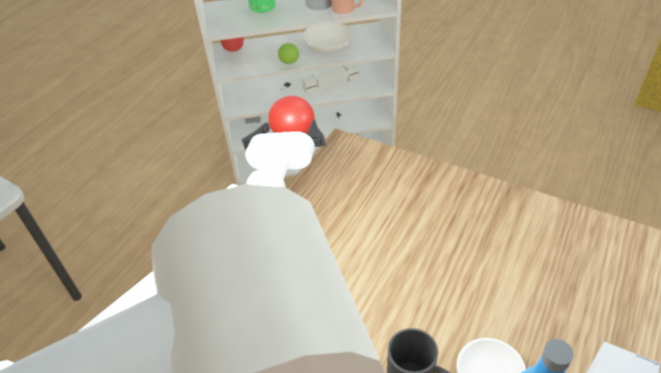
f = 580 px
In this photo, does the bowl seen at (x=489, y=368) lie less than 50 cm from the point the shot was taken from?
No.

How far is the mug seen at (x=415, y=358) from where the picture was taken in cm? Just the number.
83.5

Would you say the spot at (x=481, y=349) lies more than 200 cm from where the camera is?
No.

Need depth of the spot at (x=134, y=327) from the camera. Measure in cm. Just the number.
28.1

